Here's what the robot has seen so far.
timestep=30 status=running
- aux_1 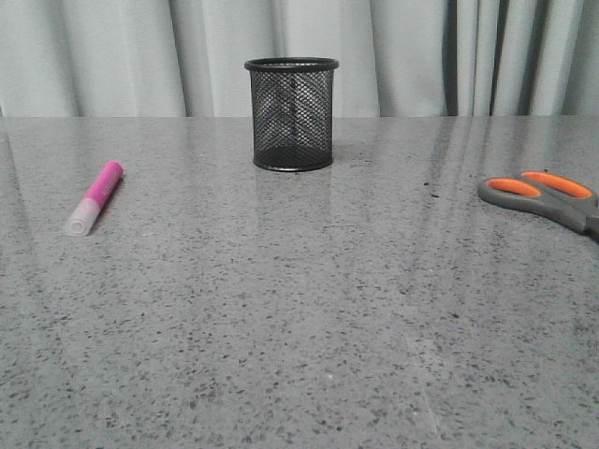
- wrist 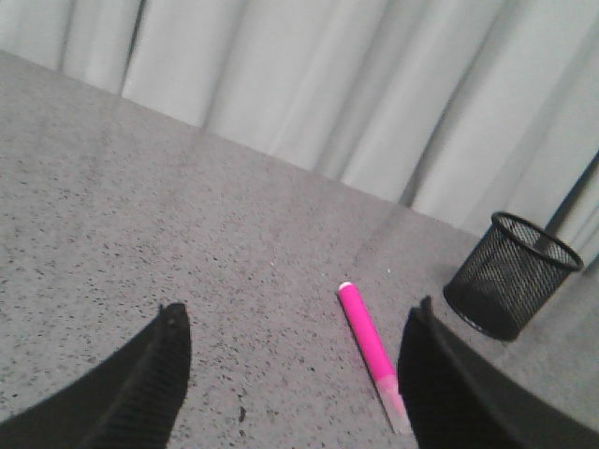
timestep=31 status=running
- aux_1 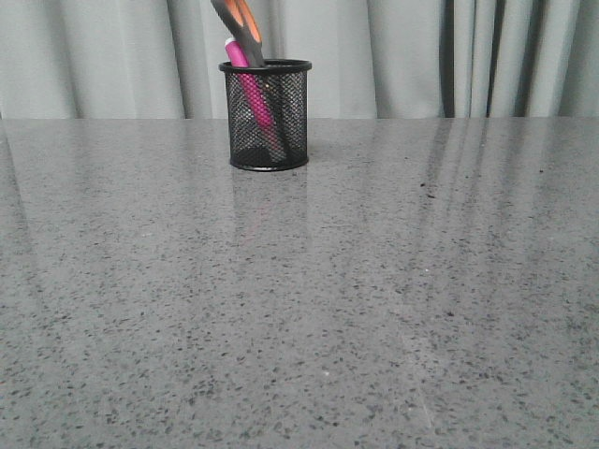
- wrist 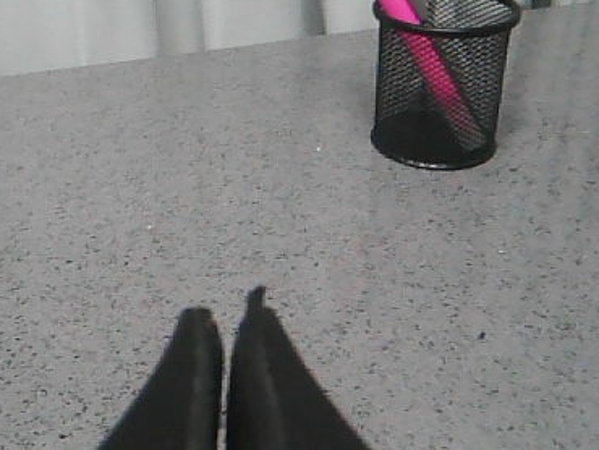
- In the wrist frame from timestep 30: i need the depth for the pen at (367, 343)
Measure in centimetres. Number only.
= 33.4
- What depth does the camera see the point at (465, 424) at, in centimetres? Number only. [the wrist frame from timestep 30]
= 7.8
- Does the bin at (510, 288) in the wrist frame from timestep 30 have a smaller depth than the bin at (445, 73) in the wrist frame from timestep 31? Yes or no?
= Yes.
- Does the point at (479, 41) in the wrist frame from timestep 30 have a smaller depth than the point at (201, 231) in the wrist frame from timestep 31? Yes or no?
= No.
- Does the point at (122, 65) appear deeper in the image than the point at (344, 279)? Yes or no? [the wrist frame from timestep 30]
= Yes.
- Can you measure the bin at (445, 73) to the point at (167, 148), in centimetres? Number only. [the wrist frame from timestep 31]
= 18.8
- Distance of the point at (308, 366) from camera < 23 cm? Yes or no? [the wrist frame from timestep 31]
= No.
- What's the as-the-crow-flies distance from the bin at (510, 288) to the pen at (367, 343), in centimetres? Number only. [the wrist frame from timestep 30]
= 16.1
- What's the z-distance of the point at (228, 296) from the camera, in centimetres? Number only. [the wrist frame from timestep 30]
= 32.9
